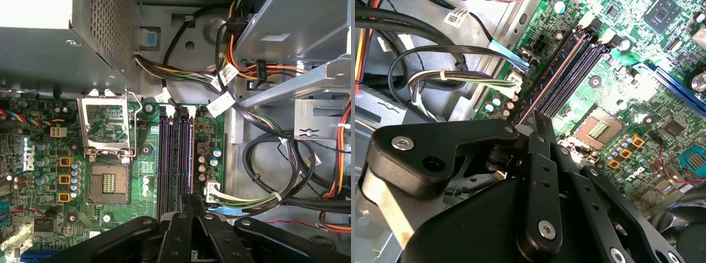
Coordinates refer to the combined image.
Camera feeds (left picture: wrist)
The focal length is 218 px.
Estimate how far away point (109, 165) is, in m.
0.22
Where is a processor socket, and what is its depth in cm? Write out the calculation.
Location: (107, 181)
Endpoints: (89, 183), (128, 184)
Apparent size = √((128 - 89)² + (184 - 183)²) = 39 px
Physical size ≈ 4.1 cm
Distance from the camera = focal length × physical size / apparent size = 218 × 4.1 / 39 = 22.9 cm
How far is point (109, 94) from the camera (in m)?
0.20
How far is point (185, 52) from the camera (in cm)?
23.6
